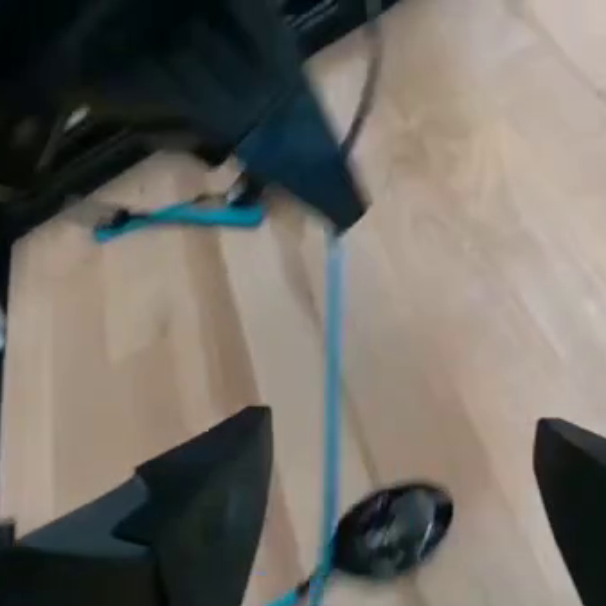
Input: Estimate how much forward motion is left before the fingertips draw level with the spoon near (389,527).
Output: roughly 101 millimeters
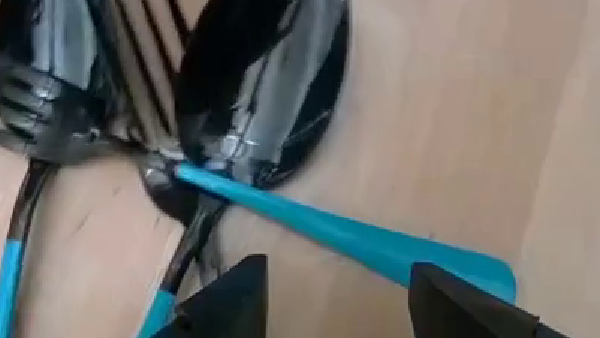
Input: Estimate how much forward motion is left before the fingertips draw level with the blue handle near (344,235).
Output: roughly 20 millimeters
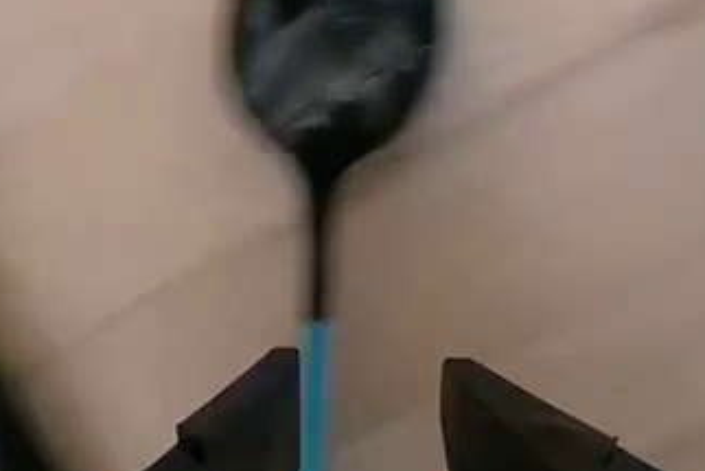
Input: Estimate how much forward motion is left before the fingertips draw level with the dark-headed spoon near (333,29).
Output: roughly 41 millimeters
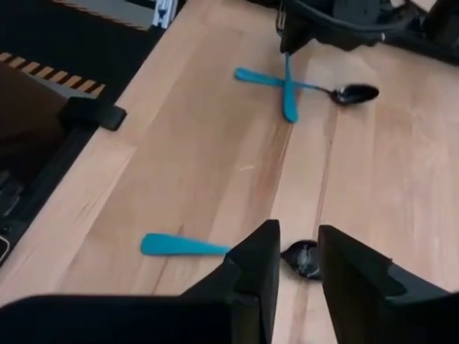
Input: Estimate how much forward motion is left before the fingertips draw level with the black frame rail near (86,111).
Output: roughly 213 millimeters
